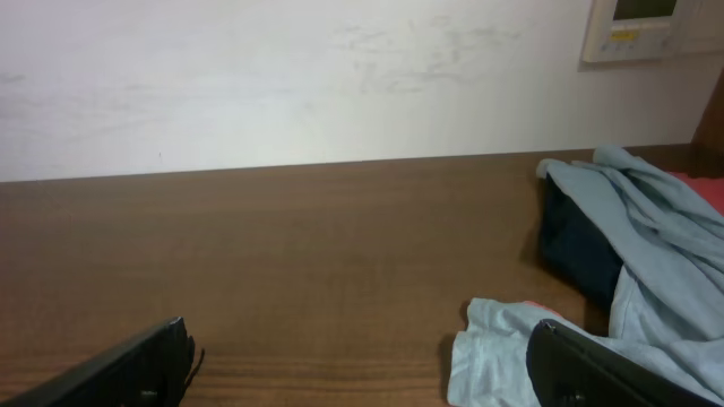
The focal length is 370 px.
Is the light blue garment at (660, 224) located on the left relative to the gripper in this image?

No

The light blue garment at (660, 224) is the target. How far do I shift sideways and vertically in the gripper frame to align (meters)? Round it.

Right 0.30 meters, down 0.10 meters

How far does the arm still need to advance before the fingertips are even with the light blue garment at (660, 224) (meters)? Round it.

0.25 meters

